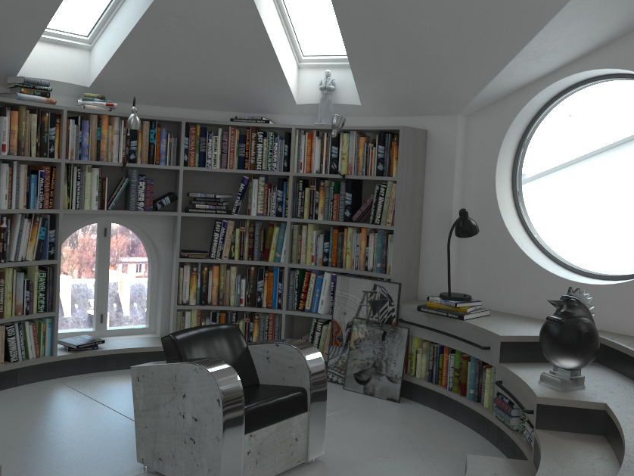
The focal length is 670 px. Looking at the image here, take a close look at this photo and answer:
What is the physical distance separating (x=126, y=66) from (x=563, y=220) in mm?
21547

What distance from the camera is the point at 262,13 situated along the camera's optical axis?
487 cm

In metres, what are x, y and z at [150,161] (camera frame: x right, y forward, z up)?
(-1.35, 5.40, 0.62)

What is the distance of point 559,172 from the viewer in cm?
2412

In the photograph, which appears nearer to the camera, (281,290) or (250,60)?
(250,60)

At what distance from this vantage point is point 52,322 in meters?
5.09

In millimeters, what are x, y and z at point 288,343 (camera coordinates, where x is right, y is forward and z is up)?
(-162, 3856, -602)

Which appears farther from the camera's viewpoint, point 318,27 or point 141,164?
point 318,27

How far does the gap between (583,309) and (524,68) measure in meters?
1.75

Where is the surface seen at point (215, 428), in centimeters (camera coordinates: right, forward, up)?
(-48, 326, -91)

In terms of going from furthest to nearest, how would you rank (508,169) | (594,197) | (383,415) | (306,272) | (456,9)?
1. (594,197)
2. (306,272)
3. (508,169)
4. (383,415)
5. (456,9)

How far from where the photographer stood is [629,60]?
4379mm

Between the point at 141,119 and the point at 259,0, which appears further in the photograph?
the point at 141,119

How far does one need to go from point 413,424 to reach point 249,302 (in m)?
1.80

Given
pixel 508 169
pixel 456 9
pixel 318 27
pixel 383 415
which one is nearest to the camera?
pixel 456 9

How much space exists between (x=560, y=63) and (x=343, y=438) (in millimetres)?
2919

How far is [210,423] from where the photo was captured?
3.29 m

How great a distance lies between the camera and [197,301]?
222 inches

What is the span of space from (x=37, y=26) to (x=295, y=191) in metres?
2.28

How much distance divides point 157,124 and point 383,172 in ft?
6.13

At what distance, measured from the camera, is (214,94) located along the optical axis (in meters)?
5.63

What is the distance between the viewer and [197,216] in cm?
585

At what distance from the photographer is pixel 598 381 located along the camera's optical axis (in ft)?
13.0
